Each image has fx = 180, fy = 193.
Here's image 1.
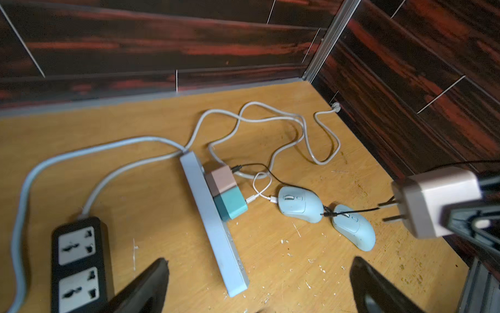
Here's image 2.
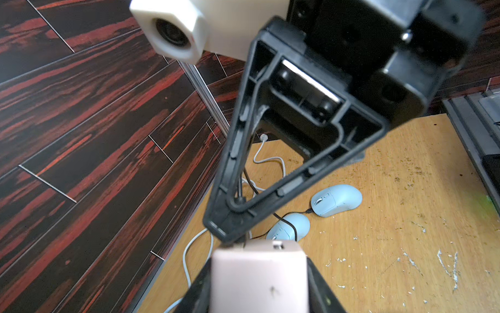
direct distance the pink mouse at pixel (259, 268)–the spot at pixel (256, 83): 7 centimetres.
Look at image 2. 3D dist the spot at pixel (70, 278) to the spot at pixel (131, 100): 41 centimetres.
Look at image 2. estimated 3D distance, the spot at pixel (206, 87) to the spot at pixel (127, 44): 26 centimetres.
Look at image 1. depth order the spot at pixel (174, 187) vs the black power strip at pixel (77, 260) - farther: The spot at pixel (174, 187).
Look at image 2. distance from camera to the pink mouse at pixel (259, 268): 6 centimetres.
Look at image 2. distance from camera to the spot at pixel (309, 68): 7 centimetres.
